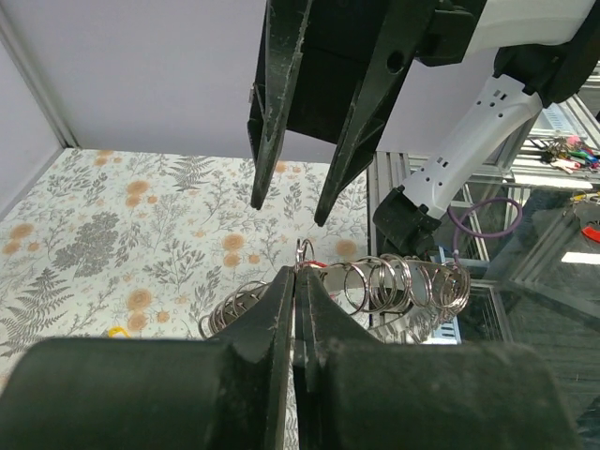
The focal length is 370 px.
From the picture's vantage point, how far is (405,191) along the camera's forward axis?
521mm

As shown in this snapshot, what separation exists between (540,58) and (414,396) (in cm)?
51.0

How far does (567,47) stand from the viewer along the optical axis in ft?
1.288

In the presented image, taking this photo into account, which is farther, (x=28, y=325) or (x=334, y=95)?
(x=28, y=325)

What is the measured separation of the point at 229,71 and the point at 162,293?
456 mm

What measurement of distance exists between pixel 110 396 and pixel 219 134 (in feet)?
2.838

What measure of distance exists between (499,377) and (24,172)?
98.3 centimetres

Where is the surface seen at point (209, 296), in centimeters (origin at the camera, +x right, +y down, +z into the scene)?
(-14.9, 10.8, 58.7)

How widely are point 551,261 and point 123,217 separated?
2.601 feet

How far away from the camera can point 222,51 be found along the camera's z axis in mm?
705

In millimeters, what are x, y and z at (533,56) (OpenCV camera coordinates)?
(268, -200, 417)

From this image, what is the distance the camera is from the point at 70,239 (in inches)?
26.20

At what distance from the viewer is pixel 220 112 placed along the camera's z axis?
0.803 m

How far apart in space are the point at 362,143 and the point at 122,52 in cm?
72.0

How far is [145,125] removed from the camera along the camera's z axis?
0.843 m

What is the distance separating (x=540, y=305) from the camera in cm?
57.8

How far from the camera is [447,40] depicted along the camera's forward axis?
175mm

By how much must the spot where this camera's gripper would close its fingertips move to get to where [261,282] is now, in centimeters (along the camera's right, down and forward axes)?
(-6.4, 6.8, 45.2)

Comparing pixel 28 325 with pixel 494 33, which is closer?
pixel 494 33

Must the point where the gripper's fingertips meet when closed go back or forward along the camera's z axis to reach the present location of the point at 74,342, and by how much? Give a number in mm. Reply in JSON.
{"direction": "back", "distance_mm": 115}

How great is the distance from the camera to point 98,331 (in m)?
0.545

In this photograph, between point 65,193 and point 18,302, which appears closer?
point 18,302

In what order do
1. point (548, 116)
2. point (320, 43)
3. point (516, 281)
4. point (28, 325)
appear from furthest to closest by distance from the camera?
point (548, 116)
point (516, 281)
point (28, 325)
point (320, 43)

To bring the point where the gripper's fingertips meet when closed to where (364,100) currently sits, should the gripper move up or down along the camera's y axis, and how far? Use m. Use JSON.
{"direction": "up", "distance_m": 0.076}

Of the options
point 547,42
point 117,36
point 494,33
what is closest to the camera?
point 494,33

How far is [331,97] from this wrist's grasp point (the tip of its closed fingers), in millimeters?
106

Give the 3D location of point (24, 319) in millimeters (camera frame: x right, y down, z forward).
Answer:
(-430, 138, 557)
